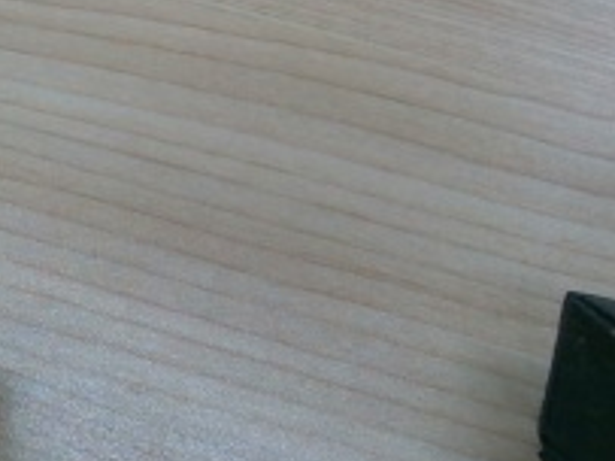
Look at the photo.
I'm checking: the spot at (x=313, y=74) further than 18 cm from the camera? (Y/N) N.
If you stretched a string from the spot at (x=265, y=204) straight to the spot at (x=443, y=313), how long would it be? 3.5 cm or so.
Say whether the spot at (x=80, y=371) is located less than 20 cm from the camera that shot this. (Y/N) Y.
